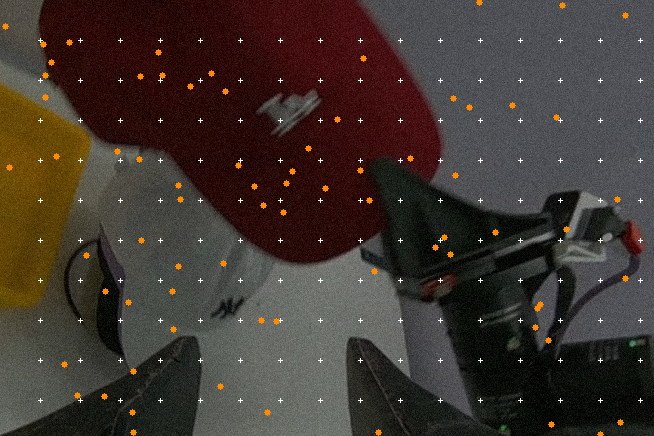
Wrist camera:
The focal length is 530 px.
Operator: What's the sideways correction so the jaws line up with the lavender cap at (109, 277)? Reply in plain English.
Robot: Maybe 0.183 metres left.
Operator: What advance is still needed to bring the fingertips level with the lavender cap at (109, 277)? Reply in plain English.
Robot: The lavender cap at (109, 277): 0.271 metres.
